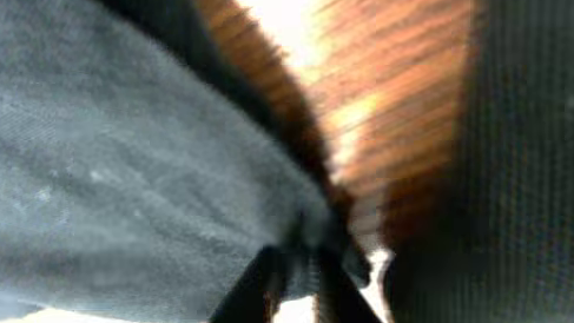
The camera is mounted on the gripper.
Taken left-right from the claw, the dark fabric at column 572, row 189 is located 4.1 centimetres right.
Viewed through the wrist-mounted camera, the dark fabric at column 572, row 189 is displaced vertically from the gripper's boresight by 3.9 centimetres up.
The gap between the jaw tips and the long dark cloth garment at column 103, row 151 is about 5.2 centimetres.
From the viewpoint of this photo, the dark fabric at column 572, row 189 is 5.6 centimetres away.
